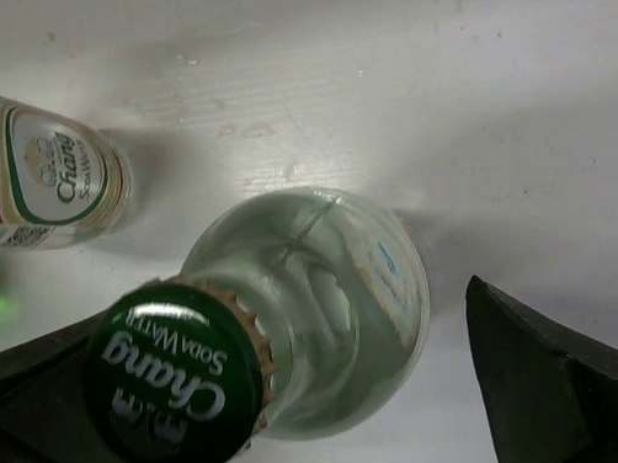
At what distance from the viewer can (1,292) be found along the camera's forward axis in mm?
285

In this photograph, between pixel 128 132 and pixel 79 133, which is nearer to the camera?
pixel 79 133

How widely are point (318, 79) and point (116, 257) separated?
141 millimetres

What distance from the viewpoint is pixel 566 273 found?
200mm

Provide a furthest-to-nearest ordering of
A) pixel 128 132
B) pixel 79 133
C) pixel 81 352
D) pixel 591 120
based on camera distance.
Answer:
pixel 128 132 > pixel 79 133 > pixel 591 120 > pixel 81 352

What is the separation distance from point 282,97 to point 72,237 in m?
0.12

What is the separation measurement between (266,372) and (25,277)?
0.26m

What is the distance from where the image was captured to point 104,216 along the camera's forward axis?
23.8 cm

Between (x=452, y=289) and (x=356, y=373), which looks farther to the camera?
(x=452, y=289)

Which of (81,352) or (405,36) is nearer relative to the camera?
(81,352)

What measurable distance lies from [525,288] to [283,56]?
6.17 inches

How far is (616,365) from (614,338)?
14.0cm

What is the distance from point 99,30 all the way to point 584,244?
26.6 centimetres

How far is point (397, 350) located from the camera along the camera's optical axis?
0.11 metres

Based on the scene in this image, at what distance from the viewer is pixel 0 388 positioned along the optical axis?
0.243 ft

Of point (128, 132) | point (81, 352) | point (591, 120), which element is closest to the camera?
point (81, 352)

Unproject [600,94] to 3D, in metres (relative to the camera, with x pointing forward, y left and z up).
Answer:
(0.196, -0.124, 0.058)

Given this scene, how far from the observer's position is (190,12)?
0.25 m

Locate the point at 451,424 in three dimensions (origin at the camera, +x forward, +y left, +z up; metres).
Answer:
(0.214, -0.064, -0.087)

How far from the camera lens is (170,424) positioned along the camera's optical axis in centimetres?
6.3

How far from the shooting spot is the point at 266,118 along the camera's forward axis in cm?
23.9

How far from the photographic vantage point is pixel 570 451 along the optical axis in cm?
7.8

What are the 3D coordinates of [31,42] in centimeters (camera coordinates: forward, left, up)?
(28.0, 15.5, 10.6)
